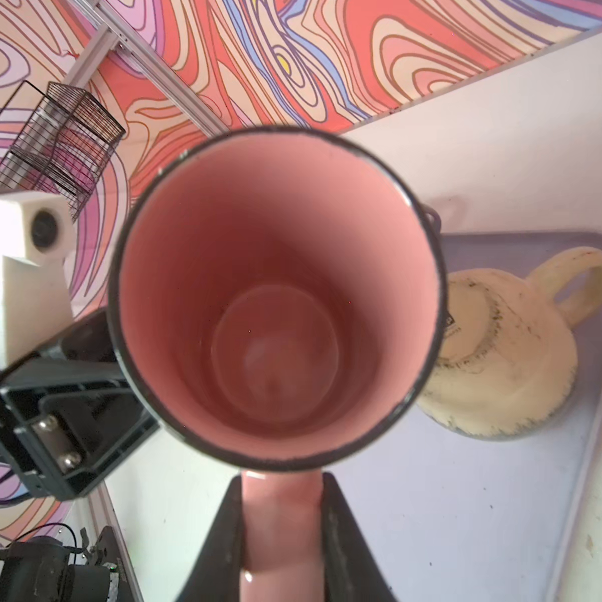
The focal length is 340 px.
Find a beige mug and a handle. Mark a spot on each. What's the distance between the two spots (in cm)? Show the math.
Beige mug: pixel (502, 379), depth ≈ 17.5 cm
Handle: pixel (559, 270), depth ≈ 19.3 cm
Difference in the image plane ≈ 7.1 cm
Depth difference = 19.3 − 17.5 = 1.8 cm
Distance = √(difference in the image plane² + depth difference²) = √(7.1² + 1.8²) = 7.3 cm
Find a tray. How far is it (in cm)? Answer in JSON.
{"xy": [465, 508], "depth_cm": 22.8}
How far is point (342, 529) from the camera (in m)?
0.07
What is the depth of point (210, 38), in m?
0.61
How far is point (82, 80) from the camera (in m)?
0.64
